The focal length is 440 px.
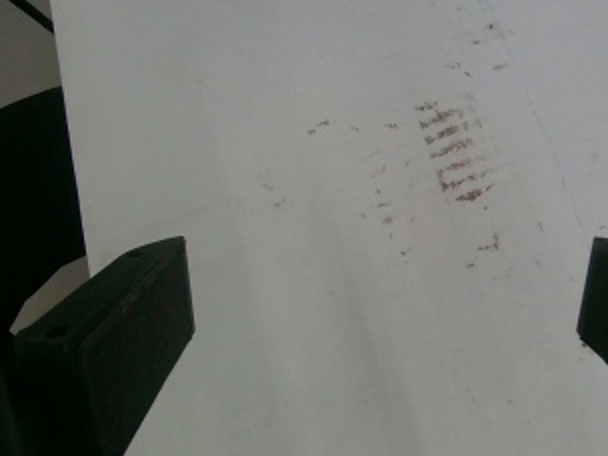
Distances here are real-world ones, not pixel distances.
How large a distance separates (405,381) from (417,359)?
14mm

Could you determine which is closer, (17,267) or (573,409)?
(573,409)

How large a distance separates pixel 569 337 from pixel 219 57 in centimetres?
28.7

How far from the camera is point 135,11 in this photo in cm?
31.4

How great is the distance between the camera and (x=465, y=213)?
0.265 m

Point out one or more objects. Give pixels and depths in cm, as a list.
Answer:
- white mat (341,321): 25.7 cm

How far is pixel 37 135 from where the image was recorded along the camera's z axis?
0.362 m

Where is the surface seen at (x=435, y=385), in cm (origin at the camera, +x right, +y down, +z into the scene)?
(7.6, 9.1, 24.5)

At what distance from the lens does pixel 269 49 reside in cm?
30.1

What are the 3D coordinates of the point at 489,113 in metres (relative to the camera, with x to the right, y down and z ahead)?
(0.123, -0.076, 0.278)

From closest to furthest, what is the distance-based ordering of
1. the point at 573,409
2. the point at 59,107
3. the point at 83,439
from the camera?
the point at 83,439, the point at 573,409, the point at 59,107

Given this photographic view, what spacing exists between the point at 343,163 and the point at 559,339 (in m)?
0.169

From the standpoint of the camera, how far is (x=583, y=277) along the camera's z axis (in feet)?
0.822

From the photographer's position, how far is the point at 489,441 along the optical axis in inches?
9.27

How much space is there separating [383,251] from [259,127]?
0.375 ft

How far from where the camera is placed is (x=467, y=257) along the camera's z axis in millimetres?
259

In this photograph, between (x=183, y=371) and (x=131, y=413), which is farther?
(x=183, y=371)

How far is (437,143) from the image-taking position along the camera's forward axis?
27.6 centimetres
